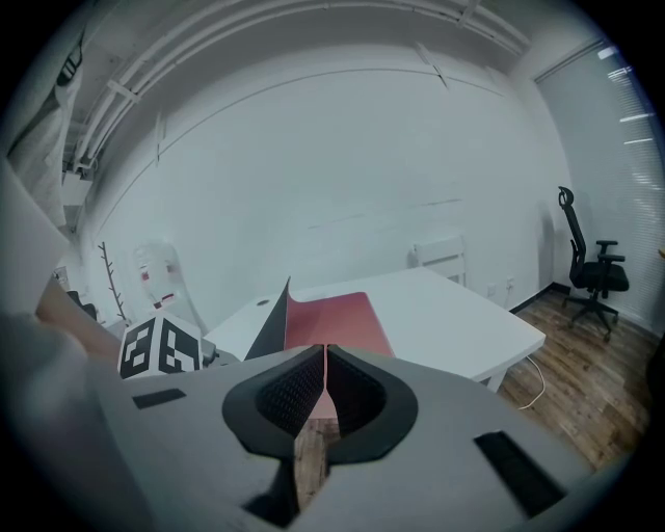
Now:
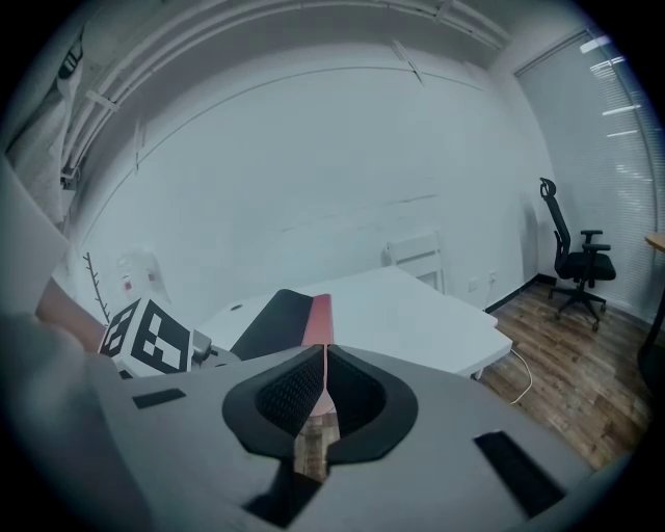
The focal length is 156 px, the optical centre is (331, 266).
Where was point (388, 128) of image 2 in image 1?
[415, 131]
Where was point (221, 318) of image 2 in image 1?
[247, 313]
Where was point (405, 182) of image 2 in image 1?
[431, 185]
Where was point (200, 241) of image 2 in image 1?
[223, 235]
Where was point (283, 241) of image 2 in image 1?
[309, 239]
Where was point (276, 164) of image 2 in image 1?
[305, 162]
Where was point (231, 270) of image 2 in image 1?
[254, 266]
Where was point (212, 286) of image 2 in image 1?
[233, 281]
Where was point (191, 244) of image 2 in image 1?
[214, 238]
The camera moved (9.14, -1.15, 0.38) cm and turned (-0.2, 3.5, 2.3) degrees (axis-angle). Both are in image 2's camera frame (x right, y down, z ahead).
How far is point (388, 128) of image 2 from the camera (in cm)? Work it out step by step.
Match in image 1: (415, 131)
Lens distortion: too large to triangulate
Estimated depth ≈ 74.5 cm
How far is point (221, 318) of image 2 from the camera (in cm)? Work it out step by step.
Match in image 1: (247, 313)
Lens distortion: too large to triangulate
Estimated depth ≈ 57.9 cm
